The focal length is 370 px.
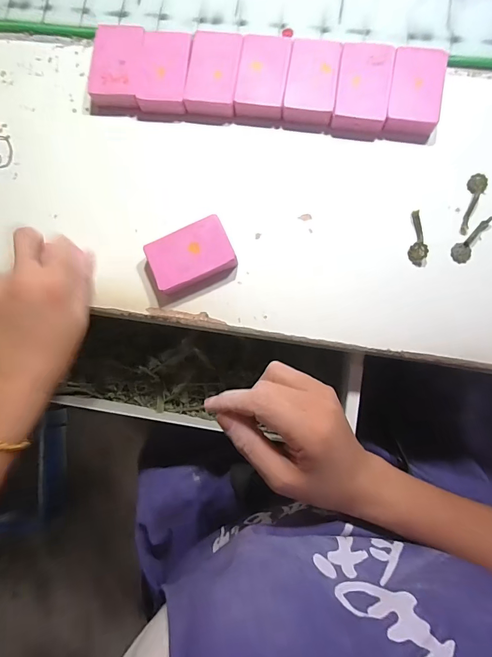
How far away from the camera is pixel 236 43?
0.331 metres

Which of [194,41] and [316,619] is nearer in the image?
[316,619]

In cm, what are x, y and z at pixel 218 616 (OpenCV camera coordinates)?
(-1.5, 15.6, 20.1)

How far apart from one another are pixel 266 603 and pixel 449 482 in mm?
281

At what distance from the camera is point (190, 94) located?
13.05 inches

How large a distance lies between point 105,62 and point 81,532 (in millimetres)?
1119

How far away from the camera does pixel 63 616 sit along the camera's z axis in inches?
38.15

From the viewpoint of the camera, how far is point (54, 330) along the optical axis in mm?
280

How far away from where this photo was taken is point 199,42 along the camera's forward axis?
33.5 centimetres

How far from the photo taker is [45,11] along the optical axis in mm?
362

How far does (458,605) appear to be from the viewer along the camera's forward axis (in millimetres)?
211

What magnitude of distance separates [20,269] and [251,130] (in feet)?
0.764

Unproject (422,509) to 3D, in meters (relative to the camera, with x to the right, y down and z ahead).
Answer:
(0.135, 0.138, 0.284)

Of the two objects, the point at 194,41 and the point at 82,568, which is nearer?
the point at 194,41

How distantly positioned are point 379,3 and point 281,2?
0.294ft

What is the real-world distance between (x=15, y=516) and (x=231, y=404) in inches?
41.01

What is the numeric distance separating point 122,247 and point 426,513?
331 mm

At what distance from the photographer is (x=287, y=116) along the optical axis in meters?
0.333

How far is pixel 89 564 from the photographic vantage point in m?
1.024

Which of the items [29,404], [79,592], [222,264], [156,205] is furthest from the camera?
[79,592]

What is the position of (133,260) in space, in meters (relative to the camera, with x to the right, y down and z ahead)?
(-0.101, -0.061, 0.333)

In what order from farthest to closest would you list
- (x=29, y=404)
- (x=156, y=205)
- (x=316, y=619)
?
(x=156, y=205) → (x=29, y=404) → (x=316, y=619)

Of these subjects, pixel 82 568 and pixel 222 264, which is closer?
pixel 222 264
